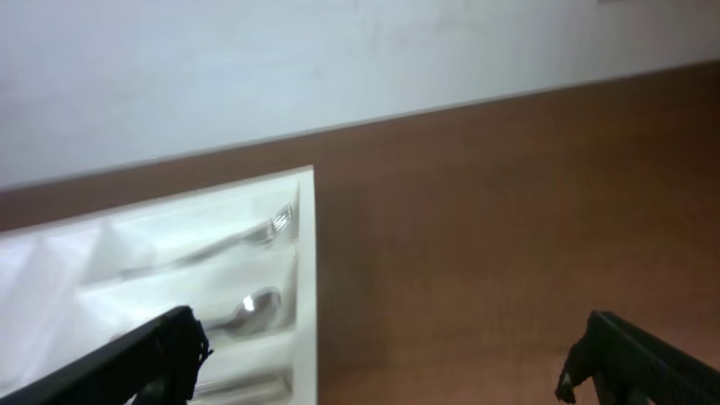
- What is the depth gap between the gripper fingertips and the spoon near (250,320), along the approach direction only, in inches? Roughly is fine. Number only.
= 10
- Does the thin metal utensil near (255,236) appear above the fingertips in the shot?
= yes
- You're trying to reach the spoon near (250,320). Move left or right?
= left
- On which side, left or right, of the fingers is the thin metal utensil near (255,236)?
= left
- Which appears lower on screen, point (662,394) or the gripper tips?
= point (662,394)
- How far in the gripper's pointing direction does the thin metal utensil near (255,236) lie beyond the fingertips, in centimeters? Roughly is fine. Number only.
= 35
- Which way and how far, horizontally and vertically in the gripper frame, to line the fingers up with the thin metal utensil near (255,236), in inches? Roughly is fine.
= 7 left, 8 down
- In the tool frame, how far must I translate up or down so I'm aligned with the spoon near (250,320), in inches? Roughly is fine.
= 9 down
